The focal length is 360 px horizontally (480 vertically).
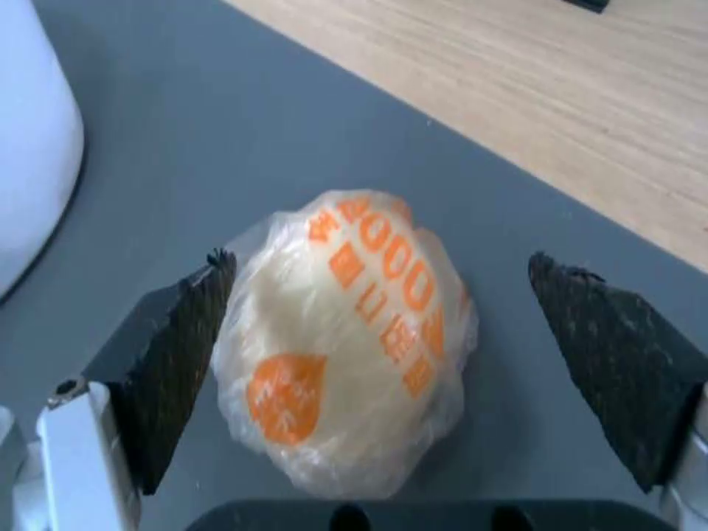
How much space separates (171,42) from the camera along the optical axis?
251mm

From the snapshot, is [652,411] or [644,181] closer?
[652,411]

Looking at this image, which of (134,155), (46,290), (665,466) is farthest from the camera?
(134,155)

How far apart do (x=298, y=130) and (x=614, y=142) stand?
170 mm

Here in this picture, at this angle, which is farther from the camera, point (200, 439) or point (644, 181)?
point (644, 181)

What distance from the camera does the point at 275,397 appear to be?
0.338ft

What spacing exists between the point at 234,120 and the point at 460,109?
132 mm

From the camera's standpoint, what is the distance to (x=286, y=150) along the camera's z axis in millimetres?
199

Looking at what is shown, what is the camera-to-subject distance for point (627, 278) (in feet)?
0.50

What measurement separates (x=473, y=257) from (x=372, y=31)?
147mm

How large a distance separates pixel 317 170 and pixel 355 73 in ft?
0.22

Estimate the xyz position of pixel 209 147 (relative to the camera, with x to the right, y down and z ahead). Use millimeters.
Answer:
(-83, -50, 203)

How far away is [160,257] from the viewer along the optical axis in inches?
6.82

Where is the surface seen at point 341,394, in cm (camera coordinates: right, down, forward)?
(-0.4, 2.7, 9.8)

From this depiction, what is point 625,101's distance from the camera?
19.8cm

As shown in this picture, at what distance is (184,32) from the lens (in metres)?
0.26

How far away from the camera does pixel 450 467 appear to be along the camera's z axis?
0.414ft

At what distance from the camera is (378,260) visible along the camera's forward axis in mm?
106

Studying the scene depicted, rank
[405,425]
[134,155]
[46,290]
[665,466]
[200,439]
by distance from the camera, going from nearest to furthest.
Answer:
[665,466] → [405,425] → [200,439] → [46,290] → [134,155]

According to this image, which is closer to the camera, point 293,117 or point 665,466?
point 665,466

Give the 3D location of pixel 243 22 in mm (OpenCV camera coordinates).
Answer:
(-80, -130, 256)

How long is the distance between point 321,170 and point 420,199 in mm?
53

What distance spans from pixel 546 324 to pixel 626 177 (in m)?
0.08
